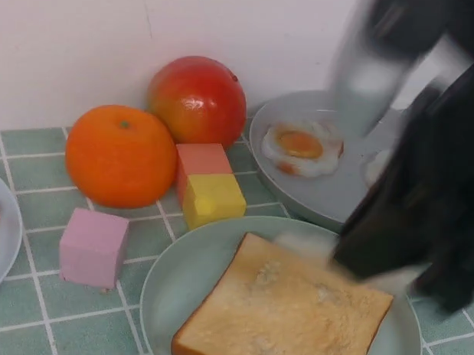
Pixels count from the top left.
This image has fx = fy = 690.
Is the red fruit located at 197,100 less broad than 0.1 m? Write 1 for yes and 0 for no.
=> 1
In the wrist camera's frame, what's the left/right, up/down and forward/back translation from the pink-and-yellow block located at 208,185 to the red fruit located at 197,100? Measure in m. Positive means right and up and forward.
=> -0.012, 0.066, 0.023
